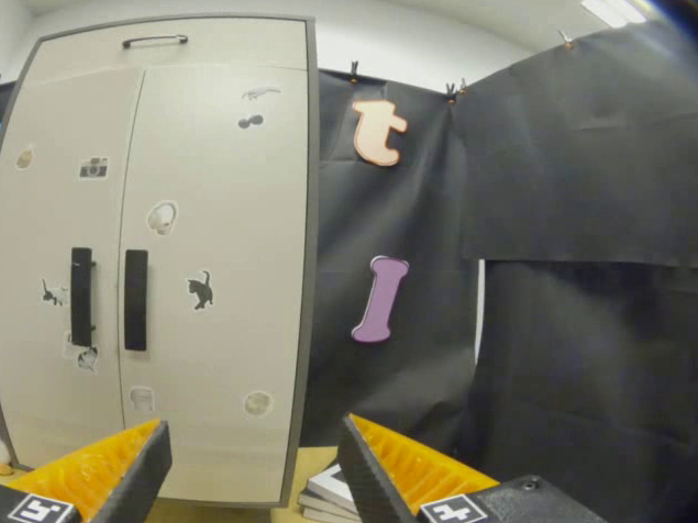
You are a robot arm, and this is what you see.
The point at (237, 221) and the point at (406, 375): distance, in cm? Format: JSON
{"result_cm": 88.0}
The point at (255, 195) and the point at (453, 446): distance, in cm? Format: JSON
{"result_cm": 123.8}
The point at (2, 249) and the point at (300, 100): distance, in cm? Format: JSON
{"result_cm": 53.4}
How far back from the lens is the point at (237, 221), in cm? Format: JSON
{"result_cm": 44.5}
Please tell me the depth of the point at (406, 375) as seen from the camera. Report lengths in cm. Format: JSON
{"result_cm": 109.9}
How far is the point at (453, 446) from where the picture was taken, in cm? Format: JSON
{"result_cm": 113.0}
